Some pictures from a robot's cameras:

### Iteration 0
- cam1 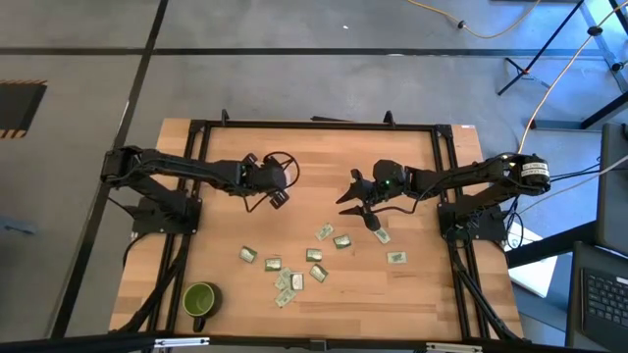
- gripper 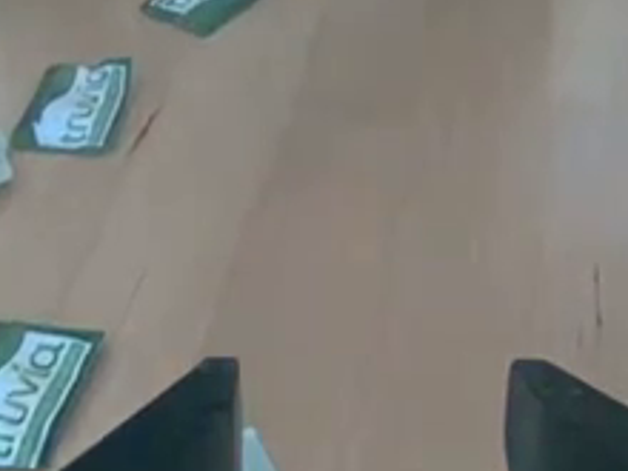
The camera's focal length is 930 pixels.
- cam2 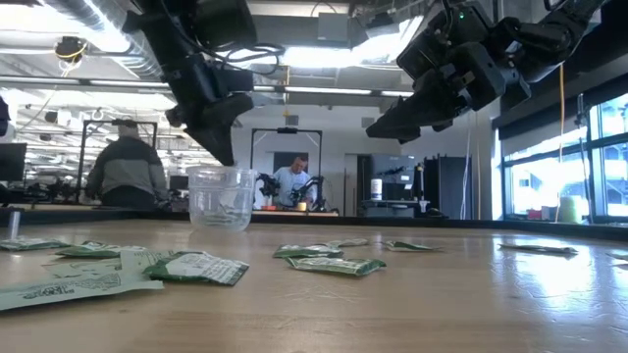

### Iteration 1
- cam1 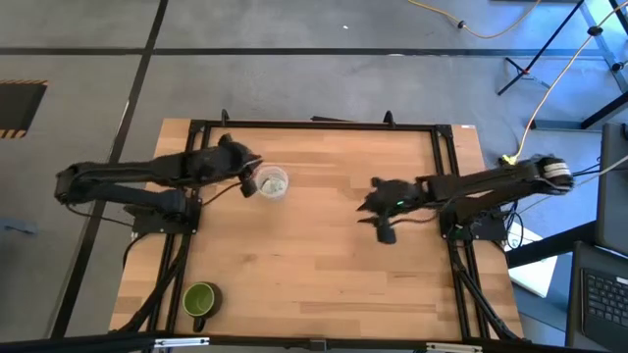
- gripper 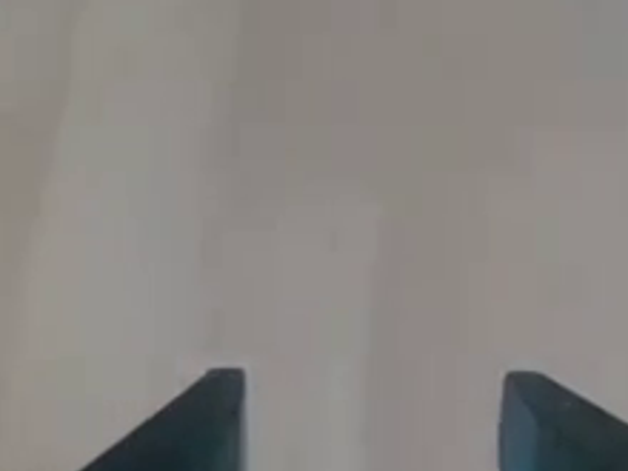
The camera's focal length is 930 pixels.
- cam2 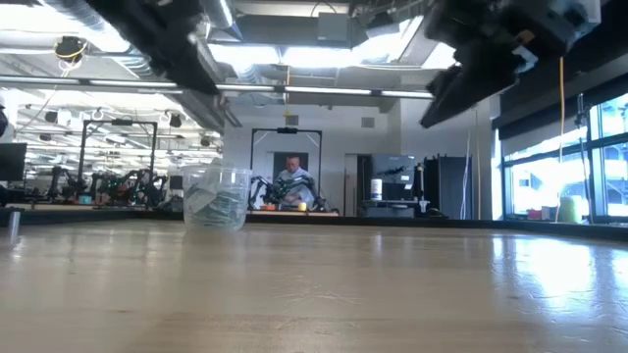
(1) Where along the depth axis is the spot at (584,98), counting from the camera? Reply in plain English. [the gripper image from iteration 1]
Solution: The depth is 28.0 centimeters.
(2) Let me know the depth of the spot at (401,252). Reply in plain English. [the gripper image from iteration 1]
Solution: Maybe 25.8 centimeters.
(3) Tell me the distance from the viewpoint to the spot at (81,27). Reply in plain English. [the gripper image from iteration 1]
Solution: It's about 28.7 centimeters away.
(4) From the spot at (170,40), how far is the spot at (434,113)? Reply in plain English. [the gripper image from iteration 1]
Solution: They're about 8.3 centimeters apart.
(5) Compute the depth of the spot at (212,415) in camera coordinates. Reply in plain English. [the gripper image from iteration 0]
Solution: Somewhere near 8.9 centimeters.
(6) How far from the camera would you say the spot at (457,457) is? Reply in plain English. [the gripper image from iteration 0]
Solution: About 24.5 centimeters.
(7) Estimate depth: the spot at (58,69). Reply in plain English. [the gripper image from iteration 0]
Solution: I'd estimate 38.1 centimeters.
